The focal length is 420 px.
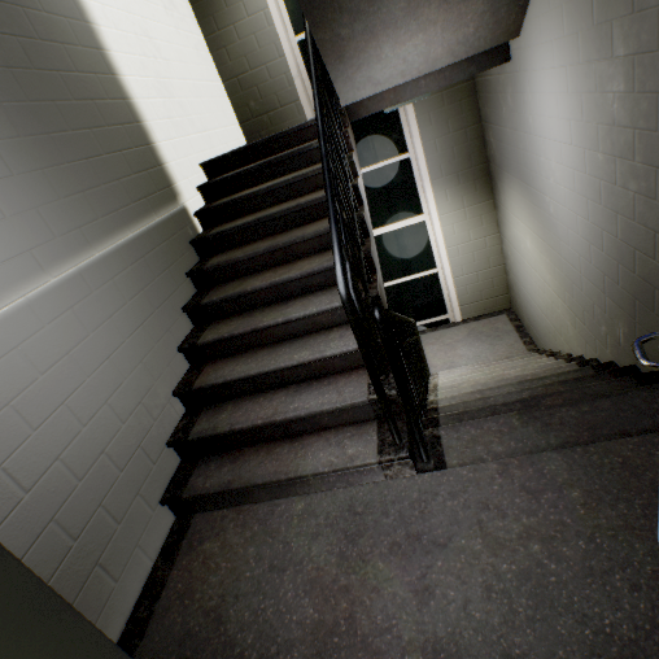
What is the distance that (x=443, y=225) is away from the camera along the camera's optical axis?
19.6 feet

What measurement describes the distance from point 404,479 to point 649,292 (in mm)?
1775

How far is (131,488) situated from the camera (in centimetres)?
229

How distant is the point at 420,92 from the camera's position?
383cm

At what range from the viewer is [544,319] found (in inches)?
188

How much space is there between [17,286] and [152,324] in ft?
2.98

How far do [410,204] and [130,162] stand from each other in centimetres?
404

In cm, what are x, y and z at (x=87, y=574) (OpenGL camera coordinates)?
(-111, -113, -192)

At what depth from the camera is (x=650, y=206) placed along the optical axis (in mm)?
2138

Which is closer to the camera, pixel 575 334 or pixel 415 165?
pixel 575 334

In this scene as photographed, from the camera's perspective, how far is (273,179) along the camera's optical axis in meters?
3.85

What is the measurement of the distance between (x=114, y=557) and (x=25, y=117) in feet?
7.71

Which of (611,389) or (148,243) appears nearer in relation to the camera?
(611,389)

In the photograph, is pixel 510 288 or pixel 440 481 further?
pixel 510 288

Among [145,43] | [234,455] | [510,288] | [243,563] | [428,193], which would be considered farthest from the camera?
[510,288]

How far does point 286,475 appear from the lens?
89.7 inches

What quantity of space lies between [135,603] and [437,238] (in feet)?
17.8

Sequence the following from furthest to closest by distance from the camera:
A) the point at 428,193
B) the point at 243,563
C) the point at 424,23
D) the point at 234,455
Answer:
the point at 428,193
the point at 424,23
the point at 234,455
the point at 243,563

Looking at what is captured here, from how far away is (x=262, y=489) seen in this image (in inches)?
93.1

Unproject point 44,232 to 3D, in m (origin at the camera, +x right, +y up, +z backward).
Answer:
(-1.48, 0.50, -2.19)

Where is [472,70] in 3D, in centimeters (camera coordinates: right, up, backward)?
(129, 231, -371)

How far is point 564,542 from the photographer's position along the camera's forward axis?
65.0 inches

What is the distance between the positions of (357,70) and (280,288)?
182 cm
